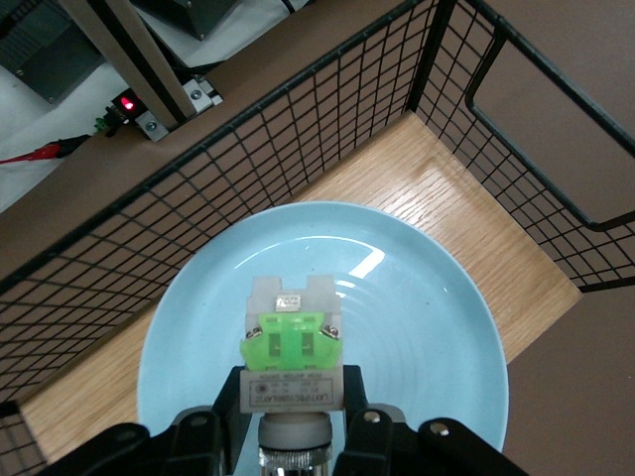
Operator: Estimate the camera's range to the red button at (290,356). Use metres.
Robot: 0.140 m.
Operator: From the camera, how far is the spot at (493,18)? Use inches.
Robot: 6.3 in.
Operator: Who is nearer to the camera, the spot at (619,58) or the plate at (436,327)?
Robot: The plate at (436,327).
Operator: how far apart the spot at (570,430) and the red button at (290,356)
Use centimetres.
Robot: 35.3 cm.
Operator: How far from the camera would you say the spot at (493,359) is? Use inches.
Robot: 7.8 in.
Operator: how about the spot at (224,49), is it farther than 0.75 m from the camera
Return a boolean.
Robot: False
